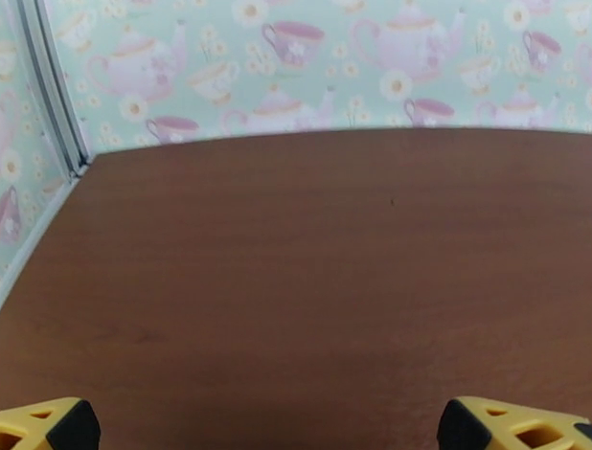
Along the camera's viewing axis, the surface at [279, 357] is 22.3 centimeters out.
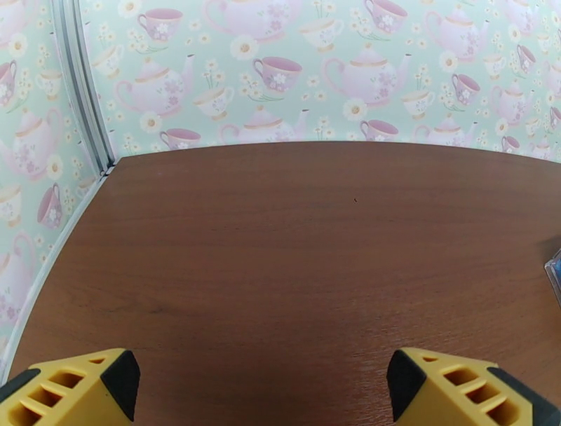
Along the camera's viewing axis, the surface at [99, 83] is 33.6 centimeters out.
